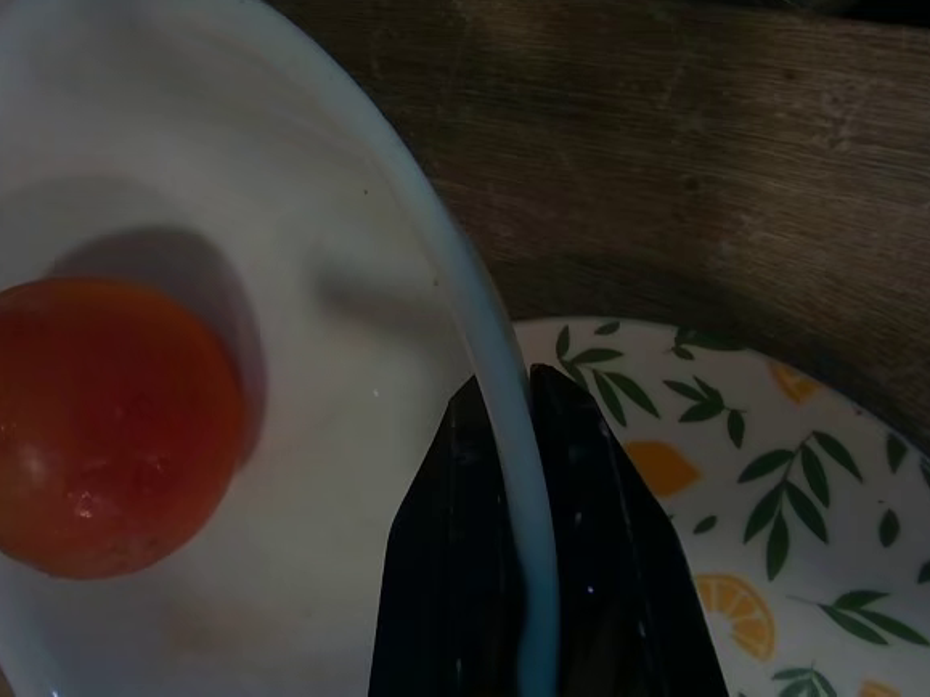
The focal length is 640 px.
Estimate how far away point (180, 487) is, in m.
0.13
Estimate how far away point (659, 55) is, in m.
0.18
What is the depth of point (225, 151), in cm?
12.7
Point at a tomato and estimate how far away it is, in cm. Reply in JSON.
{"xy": [90, 424], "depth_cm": 11.6}
